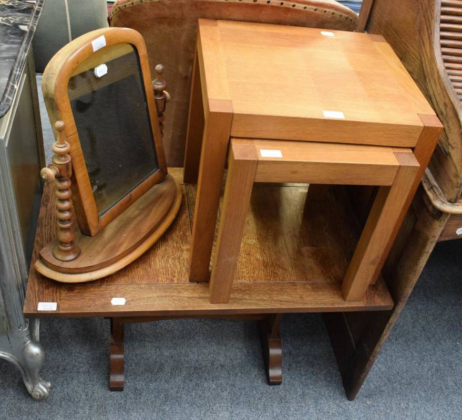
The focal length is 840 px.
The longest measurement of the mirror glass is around 0.34 m.
